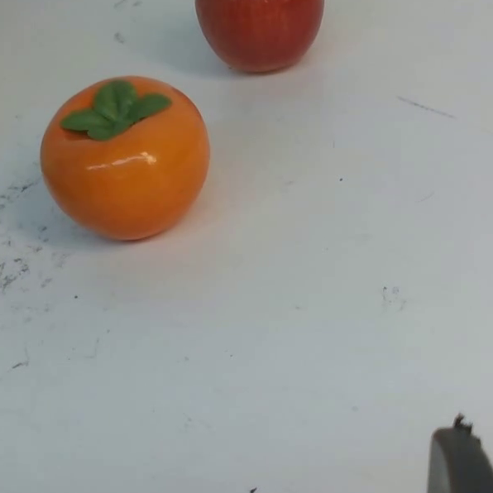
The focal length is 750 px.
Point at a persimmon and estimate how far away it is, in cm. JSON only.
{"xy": [124, 157], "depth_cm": 34.9}
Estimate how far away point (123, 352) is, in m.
0.332
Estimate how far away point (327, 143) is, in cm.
42.7
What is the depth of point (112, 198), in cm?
35.4
